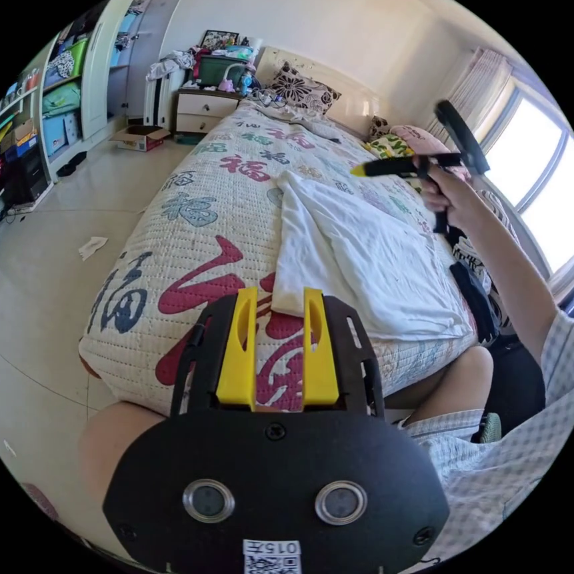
0.15 metres: is the spot at (265, 199) farther than that from the camera? yep
At which pixel can you see a bed, and how far away, in metres? (178, 238), 0.200 metres
